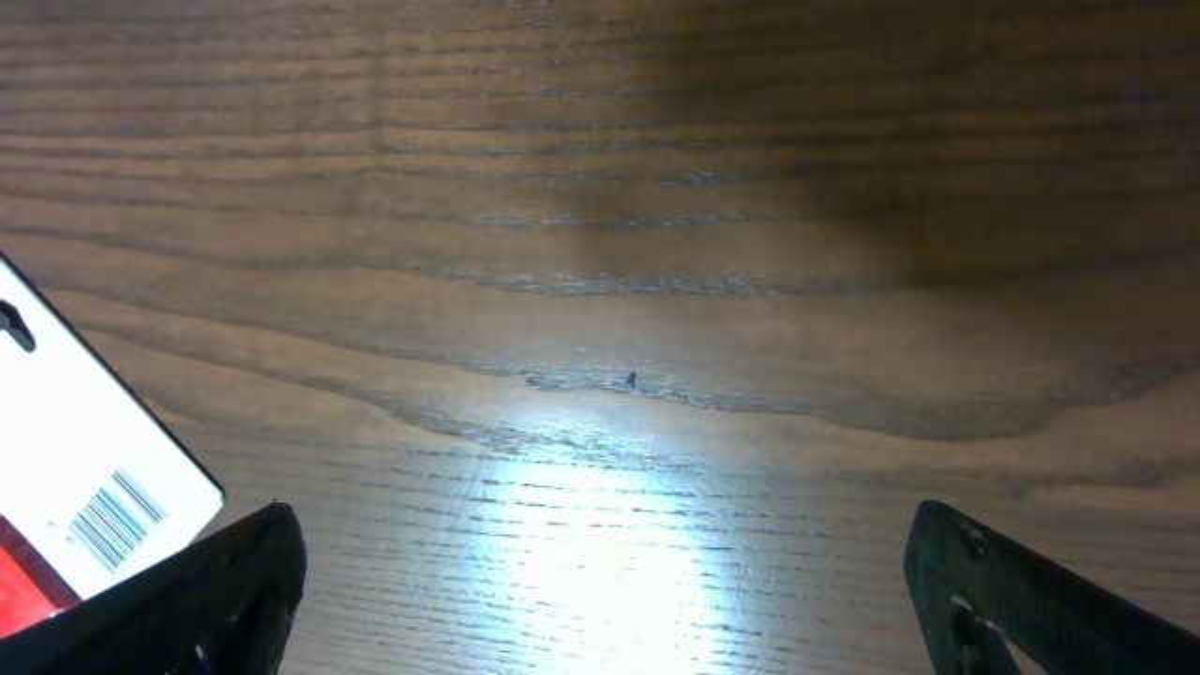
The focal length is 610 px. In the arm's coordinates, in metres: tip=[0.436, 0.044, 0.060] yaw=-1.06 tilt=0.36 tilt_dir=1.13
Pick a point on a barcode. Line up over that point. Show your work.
Barcode: at (119, 516)
Where the gripper would land: (650, 430)
Gap right in the picture ≈ -0.178 m
Gap up in the picture ≈ -0.041 m
Picture right, in the arm's axes = (cos(yaw), sin(yaw)) = (cos(-1.06), sin(-1.06)) = (0.489, -0.872)
Picture up, in the arm's axes = (-sin(yaw), cos(yaw)) = (0.872, 0.489)
Move = gap right × picture right + gap up × picture up = -0.178 × (0.489, -0.872) + (-0.041) × (0.872, 0.489) = (-0.123, 0.135) m
Target = tip + move = (0.436, 0.044) + (-0.123, 0.135) = (0.313, 0.179) m
Distance to move = √((-0.123)² + 0.135²) = 0.183 m
Lined up before the move (within 0.02 m)? 0.183 ≥ 0.02, so no
